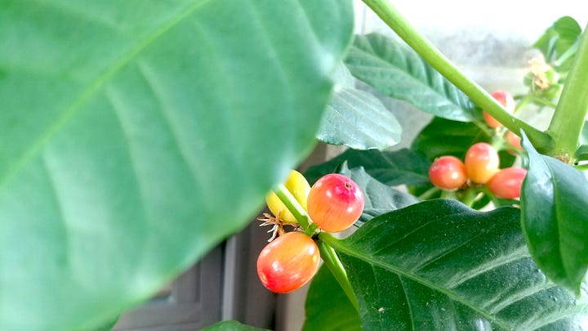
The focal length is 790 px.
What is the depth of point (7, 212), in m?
0.118
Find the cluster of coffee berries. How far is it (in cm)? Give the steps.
Pixel: (298, 245)
Opposite edges: (265, 286), (342, 175)
Size in the image = sqrt((342 - 265)^2 + (286 - 175)^2) = 135 px
Actual size ≈ 3.1 cm
Distance = focal length * actual size / size in the image = 790 * 3.1 / 135 = 18.1 cm
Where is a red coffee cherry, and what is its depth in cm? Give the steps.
Pixel: (447, 172)
Opposite edges: (429, 167), (466, 178)
Size in the image = sqrt((466 - 429)^2 + (178 - 167)^2) = 39 px
Actual size ≈ 1.3 cm
Distance = focal length * actual size / size in the image = 790 * 1.3 / 39 = 26.3 cm
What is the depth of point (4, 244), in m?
0.117
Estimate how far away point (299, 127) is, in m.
0.125
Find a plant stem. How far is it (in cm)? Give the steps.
Pixel: (336, 268)
Opposite edges: (319, 234), (358, 310)
Size in the image = sqrt((358 - 319)^2 + (310 - 234)^2) = 85 px
Actual size ≈ 2.2 cm
Distance = focal length * actual size / size in the image = 790 * 2.2 / 85 = 20.4 cm
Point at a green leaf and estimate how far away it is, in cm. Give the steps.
Pixel: (407, 78)
Opposite edges: (354, 46), (478, 117)
Size in the image = sqrt((478 - 354)^2 + (117 - 46)^2) = 143 px
Actual size ≈ 5.2 cm
Distance = focal length * actual size / size in the image = 790 * 5.2 / 143 = 28.7 cm
